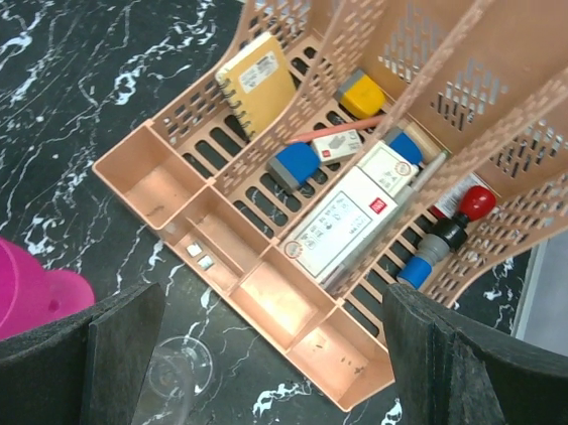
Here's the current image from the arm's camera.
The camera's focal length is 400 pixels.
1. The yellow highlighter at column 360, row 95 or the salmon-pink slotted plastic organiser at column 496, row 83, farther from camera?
the yellow highlighter
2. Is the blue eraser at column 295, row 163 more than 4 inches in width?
no
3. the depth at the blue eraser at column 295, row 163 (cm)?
about 44.3 centimeters
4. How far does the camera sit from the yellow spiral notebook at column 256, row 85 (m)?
about 0.413 meters
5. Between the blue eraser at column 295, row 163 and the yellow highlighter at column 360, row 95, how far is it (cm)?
about 12.3 centimeters
